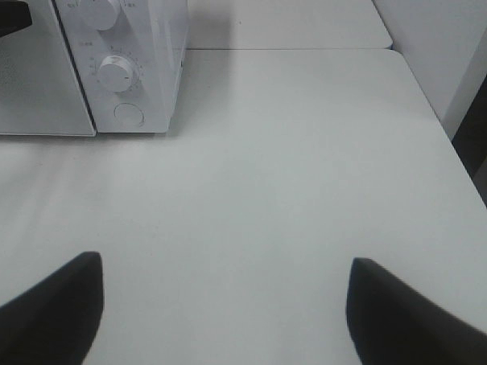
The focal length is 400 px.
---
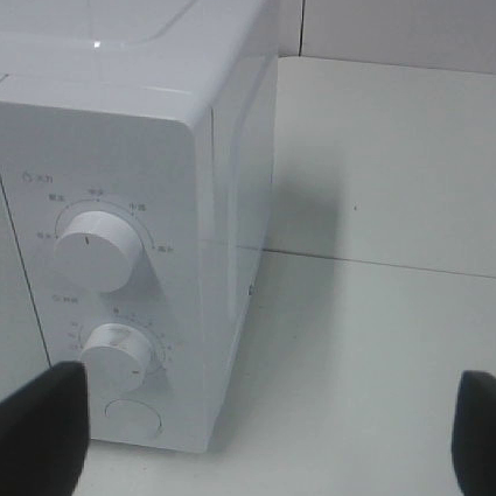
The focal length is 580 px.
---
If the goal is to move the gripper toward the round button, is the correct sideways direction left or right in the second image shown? left
